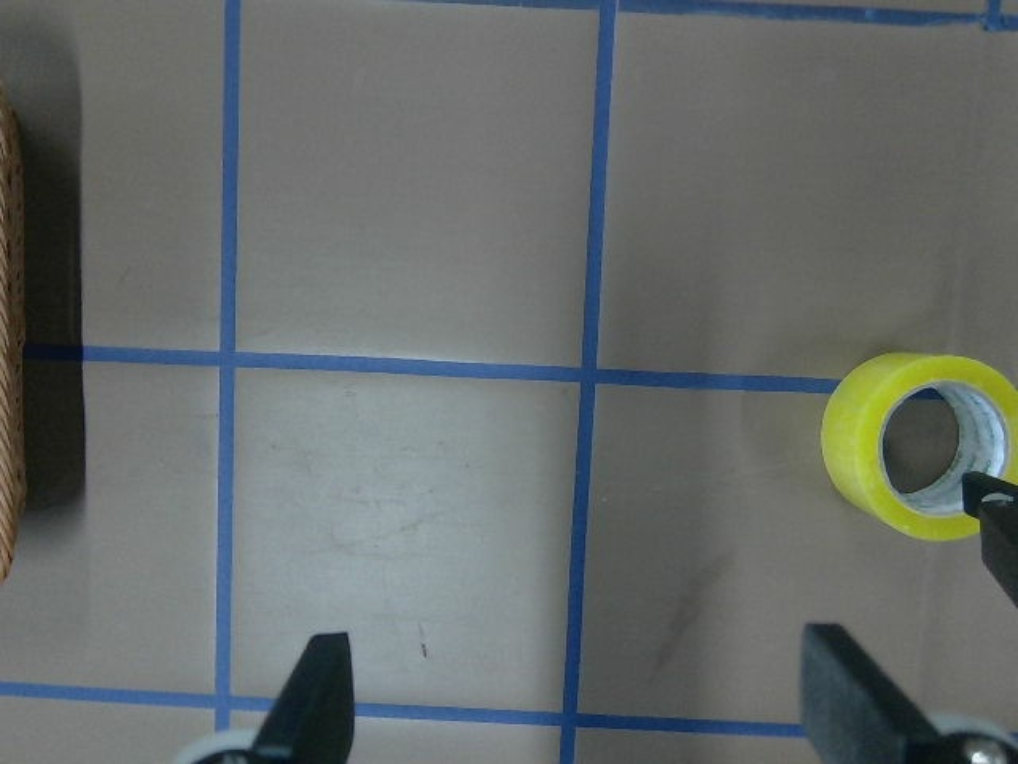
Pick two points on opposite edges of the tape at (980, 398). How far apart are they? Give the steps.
Actual size ≈ 11.0 cm
Opposite edges: (919, 355), (919, 537)
Apparent size = 537 − 355 = 182 px
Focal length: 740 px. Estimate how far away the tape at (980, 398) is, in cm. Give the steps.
Depth = focal length × actual size ÷ apparent size = 740 × 11.0 ÷ 182 = 44.7 cm
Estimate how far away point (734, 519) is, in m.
0.50
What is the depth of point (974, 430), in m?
0.47
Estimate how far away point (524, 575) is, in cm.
50.2
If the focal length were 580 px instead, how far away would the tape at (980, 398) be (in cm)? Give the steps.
Depth = focal length × actual size ÷ apparent size = 580 × 11.0 ÷ 182 = 35.1 cm
